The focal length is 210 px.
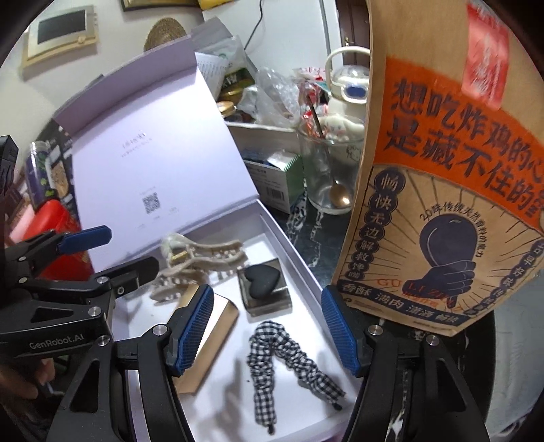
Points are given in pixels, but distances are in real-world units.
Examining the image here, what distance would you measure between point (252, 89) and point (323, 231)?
0.220m

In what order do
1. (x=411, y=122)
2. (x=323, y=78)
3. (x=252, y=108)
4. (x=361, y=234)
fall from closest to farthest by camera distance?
(x=411, y=122) < (x=361, y=234) < (x=252, y=108) < (x=323, y=78)

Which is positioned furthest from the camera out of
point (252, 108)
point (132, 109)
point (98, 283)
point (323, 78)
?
point (323, 78)

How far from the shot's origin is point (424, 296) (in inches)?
4.67

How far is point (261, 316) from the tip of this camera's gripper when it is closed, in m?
0.081

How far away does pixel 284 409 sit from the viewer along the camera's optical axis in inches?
5.21

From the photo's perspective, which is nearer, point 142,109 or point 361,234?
point 361,234

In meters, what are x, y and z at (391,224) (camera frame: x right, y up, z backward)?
(0.066, 0.004, -0.098)

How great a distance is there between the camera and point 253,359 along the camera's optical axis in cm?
15.0

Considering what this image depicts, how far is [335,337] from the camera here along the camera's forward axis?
0.089m

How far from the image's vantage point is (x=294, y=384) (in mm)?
147

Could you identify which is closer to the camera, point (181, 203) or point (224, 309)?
point (224, 309)

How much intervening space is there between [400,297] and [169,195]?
23.9cm

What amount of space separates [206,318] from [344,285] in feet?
0.364

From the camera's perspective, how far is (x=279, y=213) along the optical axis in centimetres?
28.3

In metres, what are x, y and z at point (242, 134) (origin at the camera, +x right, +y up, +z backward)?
(-0.032, 0.124, -0.244)

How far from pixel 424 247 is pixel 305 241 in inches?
6.31

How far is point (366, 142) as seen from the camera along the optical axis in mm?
73

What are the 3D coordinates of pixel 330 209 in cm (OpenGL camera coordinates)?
(8.2, 3.0, -26.1)

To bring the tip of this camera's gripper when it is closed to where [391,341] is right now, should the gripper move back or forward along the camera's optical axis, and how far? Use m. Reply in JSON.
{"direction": "back", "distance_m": 0.064}

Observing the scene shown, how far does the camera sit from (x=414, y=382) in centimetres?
5.1

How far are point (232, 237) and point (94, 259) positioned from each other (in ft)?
0.593

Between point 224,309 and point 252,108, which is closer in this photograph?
point 224,309

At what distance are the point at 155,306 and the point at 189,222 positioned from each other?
11.5 centimetres

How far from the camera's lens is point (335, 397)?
119 millimetres

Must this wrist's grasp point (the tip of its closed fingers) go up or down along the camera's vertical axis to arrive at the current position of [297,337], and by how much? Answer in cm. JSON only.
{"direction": "down", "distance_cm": 6.1}

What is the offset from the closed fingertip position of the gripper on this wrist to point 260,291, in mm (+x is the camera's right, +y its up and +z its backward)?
(-7, -15, -48)
